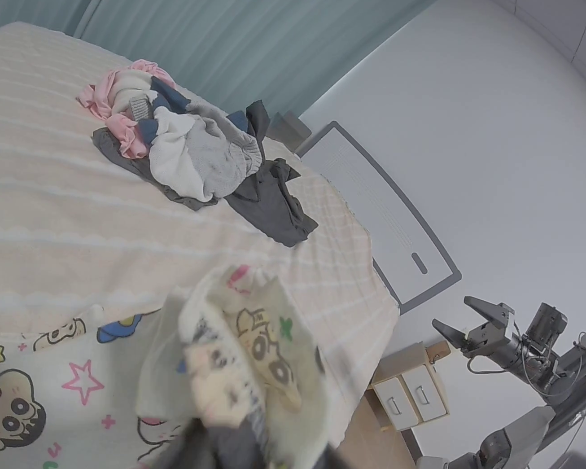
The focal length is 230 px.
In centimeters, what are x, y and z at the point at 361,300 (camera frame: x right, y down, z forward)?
(26.5, 24.2, 85.7)

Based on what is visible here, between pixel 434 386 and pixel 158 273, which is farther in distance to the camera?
pixel 434 386

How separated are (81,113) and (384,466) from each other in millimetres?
2077

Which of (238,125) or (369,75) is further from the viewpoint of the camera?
(369,75)

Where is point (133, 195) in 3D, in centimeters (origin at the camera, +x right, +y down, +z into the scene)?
(-23.9, -6.9, 30.6)

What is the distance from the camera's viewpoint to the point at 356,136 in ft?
5.871

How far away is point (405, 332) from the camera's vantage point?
4.863ft

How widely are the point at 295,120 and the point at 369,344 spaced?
1880mm

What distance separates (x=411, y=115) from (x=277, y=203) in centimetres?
158.3

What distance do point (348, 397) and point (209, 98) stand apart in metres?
1.761

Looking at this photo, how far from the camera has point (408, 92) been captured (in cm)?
162.4

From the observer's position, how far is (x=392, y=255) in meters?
1.549

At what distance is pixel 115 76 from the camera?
34.2 centimetres

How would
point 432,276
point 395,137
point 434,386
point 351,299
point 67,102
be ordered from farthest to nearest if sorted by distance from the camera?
1. point 395,137
2. point 432,276
3. point 434,386
4. point 351,299
5. point 67,102

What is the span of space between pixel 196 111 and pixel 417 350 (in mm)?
1688

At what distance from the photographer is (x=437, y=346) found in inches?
51.96

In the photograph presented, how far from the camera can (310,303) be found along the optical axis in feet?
1.709

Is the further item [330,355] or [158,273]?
[330,355]

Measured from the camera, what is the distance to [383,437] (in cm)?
116.9

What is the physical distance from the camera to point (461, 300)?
133.4cm

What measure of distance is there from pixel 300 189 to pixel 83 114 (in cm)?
100.3

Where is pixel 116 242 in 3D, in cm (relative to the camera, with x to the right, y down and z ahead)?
(-21.2, 0.2, 23.3)

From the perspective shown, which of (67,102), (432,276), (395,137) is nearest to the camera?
(67,102)
